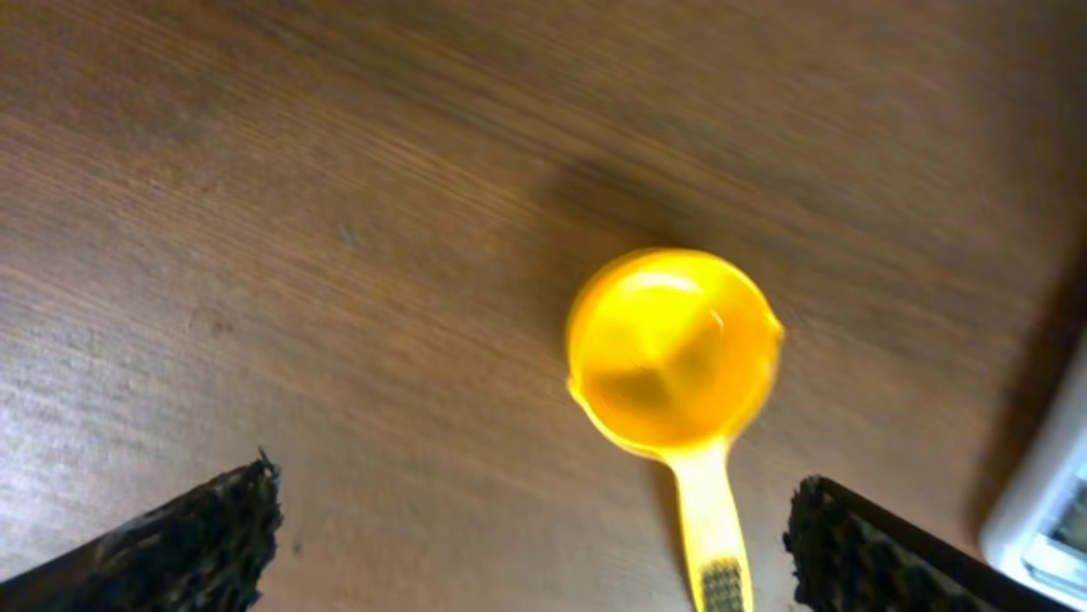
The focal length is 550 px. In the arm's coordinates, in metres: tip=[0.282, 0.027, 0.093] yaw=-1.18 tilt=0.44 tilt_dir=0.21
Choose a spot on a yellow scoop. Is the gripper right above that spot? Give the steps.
Yellow scoop: pixel (673, 328)
Going straight down, the gripper lands at: (517, 392)
Offset right in the image ≈ 0.055 m
Offset up in the image ≈ 0.024 m
Image right, in the arm's axes = (cos(yaw), sin(yaw)) = (cos(-1.18), sin(-1.18)) = (0.381, -0.925)
Image up, in the arm's axes = (-sin(yaw), cos(yaw)) = (0.925, 0.381)
Move = offset right × image right + offset up × image up = 0.055 × (0.381, -0.925) + 0.024 × (0.925, 0.381) = (0.043, -0.042) m
New position = tip + move = (0.282, 0.027) + (0.043, -0.042) = (0.325, -0.015) m
Distance to move = √(0.043² + (-0.042)²) = 0.060 m
Lined up (within 0.02 m)? 0.060 ≥ 0.02, so no
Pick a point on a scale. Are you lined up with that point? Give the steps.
Scale: pixel (1036, 527)
Going straight down, the gripper lands at: (517, 392)
Offset right in the image ≈ 0.191 m
Offset up in the image ≈ -0.048 m
Image right, in the arm's axes = (cos(yaw), sin(yaw)) = (cos(-1.18), sin(-1.18)) = (0.381, -0.925)
Image up, in the arm's axes = (-sin(yaw), cos(yaw)) = (0.925, 0.381)
Move = offset right × image right + offset up × image up = 0.191 × (0.381, -0.925) + (-0.048) × (0.925, 0.381) = (0.028, -0.195) m
New position = tip + move = (0.282, 0.027) + (0.028, -0.195) = (0.310, -0.168) m
Distance to move = √(0.028² + (-0.195)²) = 0.197 m
Lined up (within 0.02 m)? 0.197 ≥ 0.02, so no
